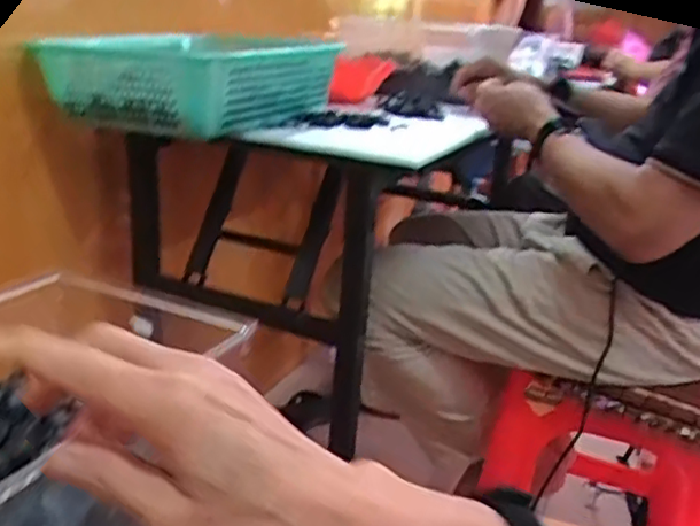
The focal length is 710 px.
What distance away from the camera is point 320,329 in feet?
3.159

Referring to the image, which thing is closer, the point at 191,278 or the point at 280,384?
the point at 191,278

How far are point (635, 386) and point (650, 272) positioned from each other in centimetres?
16.8

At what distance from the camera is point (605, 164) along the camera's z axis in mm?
857

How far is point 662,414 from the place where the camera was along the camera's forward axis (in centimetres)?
87.7

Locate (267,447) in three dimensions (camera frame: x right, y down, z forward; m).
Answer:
(-0.029, 0.065, 0.251)

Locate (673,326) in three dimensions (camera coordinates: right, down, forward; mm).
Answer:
(394, 78, 862)

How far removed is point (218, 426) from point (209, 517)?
1.17 inches

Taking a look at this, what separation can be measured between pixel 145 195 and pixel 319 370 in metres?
0.732

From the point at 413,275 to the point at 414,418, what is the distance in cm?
25.6

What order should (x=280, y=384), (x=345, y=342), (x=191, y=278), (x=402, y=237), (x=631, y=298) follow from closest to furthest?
(x=631, y=298), (x=345, y=342), (x=191, y=278), (x=402, y=237), (x=280, y=384)

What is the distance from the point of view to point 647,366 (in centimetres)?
89.8

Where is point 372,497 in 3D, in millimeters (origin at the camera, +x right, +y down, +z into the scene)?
(8, 86, 258)

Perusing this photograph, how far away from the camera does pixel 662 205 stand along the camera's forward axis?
0.707 meters

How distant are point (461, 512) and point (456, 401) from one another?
2.600 ft

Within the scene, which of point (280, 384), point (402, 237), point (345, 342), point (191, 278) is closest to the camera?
point (345, 342)

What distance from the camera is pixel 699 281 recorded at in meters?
0.814

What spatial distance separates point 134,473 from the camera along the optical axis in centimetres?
24.9

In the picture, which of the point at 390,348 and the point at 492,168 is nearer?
the point at 390,348

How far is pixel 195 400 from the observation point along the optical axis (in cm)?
24.4

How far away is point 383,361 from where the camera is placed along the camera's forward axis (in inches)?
41.05

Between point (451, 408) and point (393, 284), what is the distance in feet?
0.706

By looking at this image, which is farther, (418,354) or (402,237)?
(402,237)
